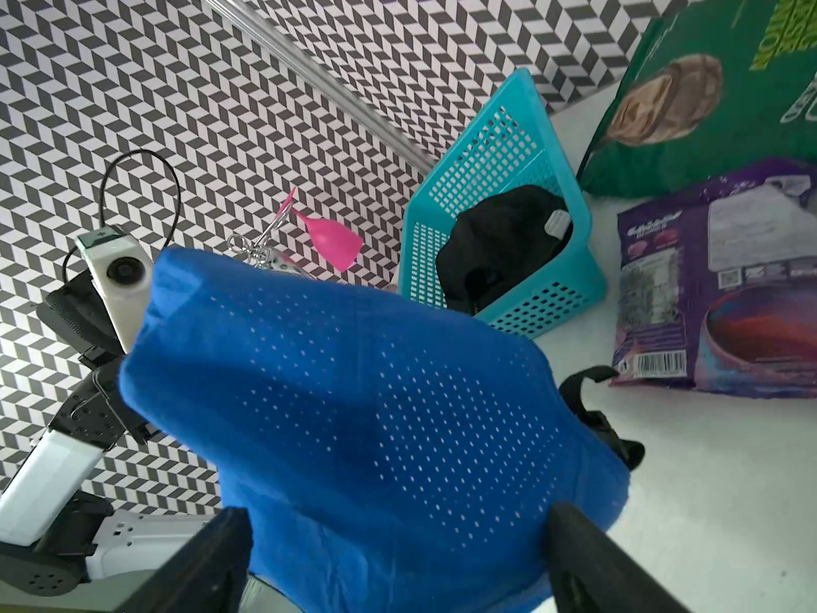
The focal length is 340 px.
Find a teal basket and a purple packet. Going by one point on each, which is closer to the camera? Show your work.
Teal basket: pixel (506, 151), depth ≈ 53.1 cm
Purple packet: pixel (727, 317), depth ≈ 22.6 cm
Compare the depths: 22.6 < 53.1
Closer: purple packet
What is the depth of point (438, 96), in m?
0.649
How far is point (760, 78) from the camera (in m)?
0.267
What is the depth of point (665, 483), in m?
0.242
